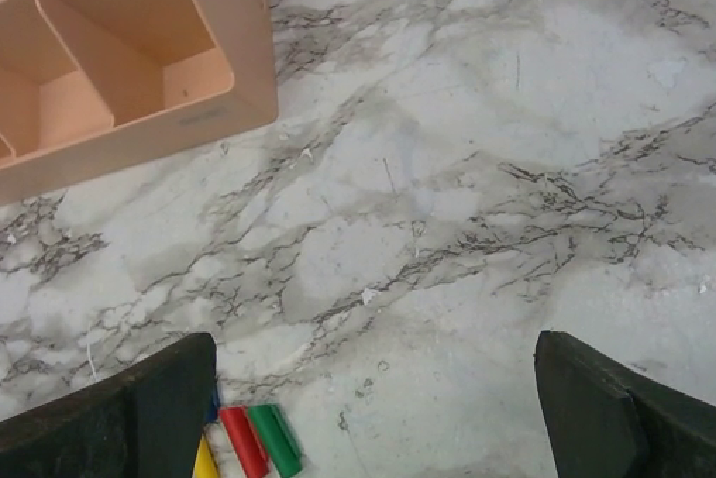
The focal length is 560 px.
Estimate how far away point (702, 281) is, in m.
0.237
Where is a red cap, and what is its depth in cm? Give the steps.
Position in the image: (251, 454)
Edges: (231, 408), (261, 476)
Span in pixels = sqrt((261 - 231)^2 + (476 - 408)^2) = 74 px
Actual span ≈ 3.9 cm
Distance = focal length * actual span / span in pixels = 560 * 3.9 / 74 = 29.5 cm
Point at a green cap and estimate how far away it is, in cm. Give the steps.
Position in the image: (267, 419)
Edges: (259, 404), (295, 473)
Span in pixels = sqrt((295 - 259)^2 + (473 - 404)^2) = 78 px
Actual span ≈ 4.0 cm
Distance = focal length * actual span / span in pixels = 560 * 4.0 / 78 = 28.7 cm
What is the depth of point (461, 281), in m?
0.273
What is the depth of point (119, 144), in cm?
32.5
